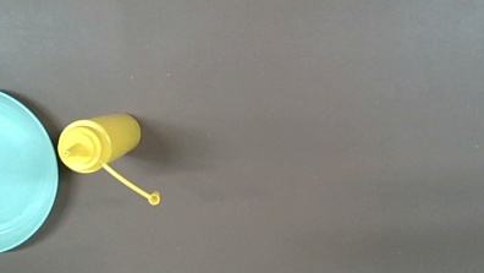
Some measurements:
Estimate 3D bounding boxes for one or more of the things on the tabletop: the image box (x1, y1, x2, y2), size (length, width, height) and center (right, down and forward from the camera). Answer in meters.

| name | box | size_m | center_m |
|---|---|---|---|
| yellow squeeze bottle | [57, 114, 161, 206] | [0.102, 0.046, 0.153] | [-0.123, 0.026, 0.480] |

